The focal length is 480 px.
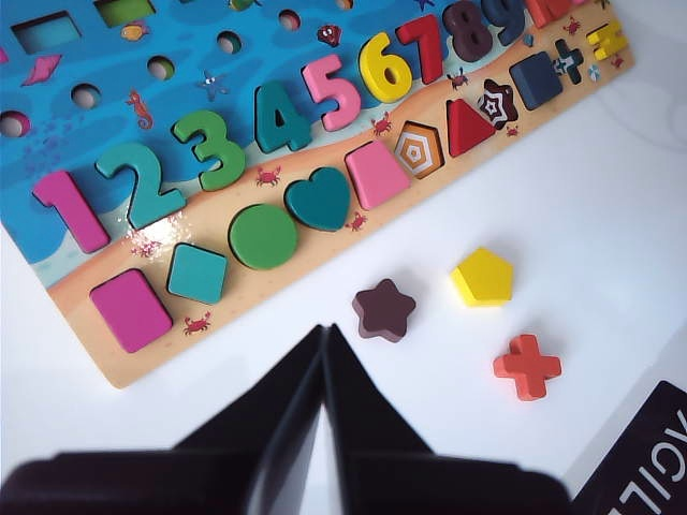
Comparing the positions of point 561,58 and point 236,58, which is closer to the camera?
point 236,58

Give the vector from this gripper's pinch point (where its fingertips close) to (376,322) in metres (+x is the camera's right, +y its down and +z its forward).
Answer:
(0.019, 0.013, 0.122)

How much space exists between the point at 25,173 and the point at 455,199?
22.8cm

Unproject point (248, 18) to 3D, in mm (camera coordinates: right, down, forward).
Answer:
(-55, -129, 261)

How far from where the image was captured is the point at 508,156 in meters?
0.327

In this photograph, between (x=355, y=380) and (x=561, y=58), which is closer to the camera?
(x=355, y=380)

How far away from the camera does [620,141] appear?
364 millimetres

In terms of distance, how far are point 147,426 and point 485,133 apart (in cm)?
25.7

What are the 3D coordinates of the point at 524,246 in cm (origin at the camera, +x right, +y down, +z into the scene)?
(11.2, -0.9, 31.5)

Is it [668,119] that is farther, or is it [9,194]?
[668,119]

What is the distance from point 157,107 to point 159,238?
6.4 cm

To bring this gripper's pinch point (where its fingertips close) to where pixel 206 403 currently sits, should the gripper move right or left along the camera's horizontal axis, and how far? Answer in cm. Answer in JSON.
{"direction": "left", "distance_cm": 6.4}

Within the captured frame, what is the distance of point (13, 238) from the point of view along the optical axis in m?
0.208

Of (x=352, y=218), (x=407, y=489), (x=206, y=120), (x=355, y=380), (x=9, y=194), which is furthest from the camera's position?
(x=352, y=218)

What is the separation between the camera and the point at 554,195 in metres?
0.332

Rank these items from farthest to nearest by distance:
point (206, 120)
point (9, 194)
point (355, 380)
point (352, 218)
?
point (352, 218), point (206, 120), point (9, 194), point (355, 380)

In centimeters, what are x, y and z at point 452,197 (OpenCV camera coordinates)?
(6.4, -3.9, 30.5)

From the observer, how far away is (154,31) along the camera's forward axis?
239 mm

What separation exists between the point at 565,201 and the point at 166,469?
0.328m

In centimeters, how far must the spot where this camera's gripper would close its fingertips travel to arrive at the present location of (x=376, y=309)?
12.5

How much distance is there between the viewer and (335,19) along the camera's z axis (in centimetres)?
28.4

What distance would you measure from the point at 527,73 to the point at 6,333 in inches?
13.11

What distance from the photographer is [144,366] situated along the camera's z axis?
0.226 meters

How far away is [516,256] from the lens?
1.023 feet

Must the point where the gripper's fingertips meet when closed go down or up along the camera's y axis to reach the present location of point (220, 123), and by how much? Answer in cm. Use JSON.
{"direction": "up", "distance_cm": 8.8}

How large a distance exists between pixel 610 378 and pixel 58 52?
14.13 inches

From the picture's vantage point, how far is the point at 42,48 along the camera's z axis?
0.218 meters
